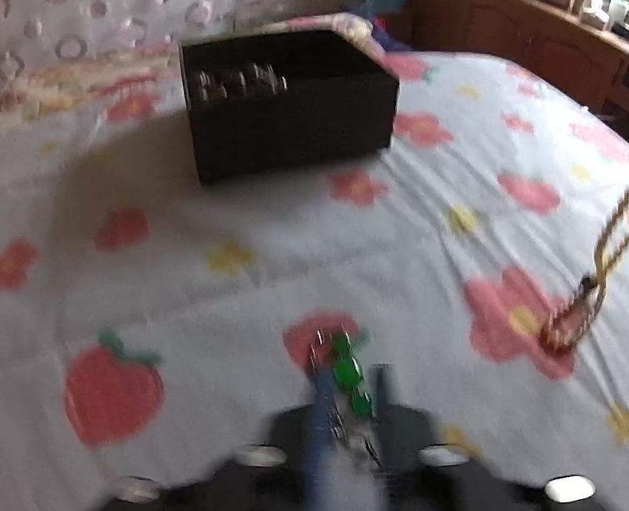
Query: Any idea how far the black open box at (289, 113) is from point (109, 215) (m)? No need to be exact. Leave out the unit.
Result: 0.12
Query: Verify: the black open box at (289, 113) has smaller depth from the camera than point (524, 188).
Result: Yes
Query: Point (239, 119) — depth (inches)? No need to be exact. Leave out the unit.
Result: 8
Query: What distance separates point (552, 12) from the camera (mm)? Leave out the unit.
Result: 1073
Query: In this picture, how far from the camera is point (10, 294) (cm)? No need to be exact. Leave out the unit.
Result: 18
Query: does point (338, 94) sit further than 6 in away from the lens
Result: Yes
